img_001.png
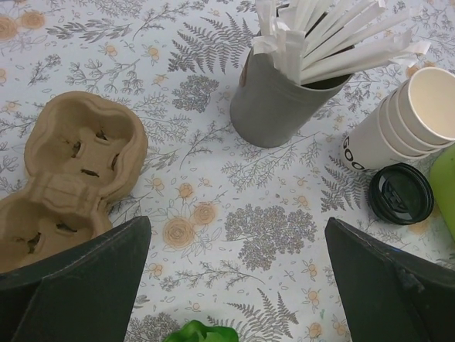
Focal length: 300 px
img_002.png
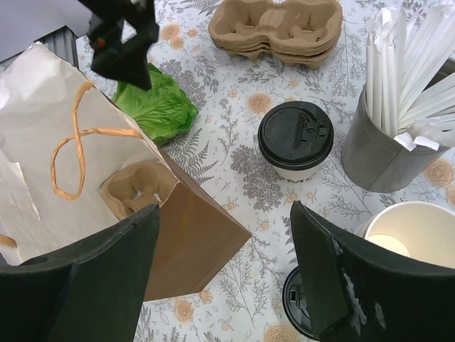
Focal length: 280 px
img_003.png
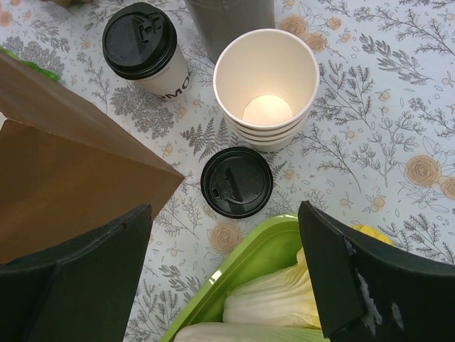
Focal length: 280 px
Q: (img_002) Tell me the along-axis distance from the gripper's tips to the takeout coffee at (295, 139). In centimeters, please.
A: 15.8cm.
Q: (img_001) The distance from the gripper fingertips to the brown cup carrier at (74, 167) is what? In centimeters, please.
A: 26.8cm.
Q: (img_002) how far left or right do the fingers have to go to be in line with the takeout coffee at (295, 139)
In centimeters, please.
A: Right: 7.9cm.
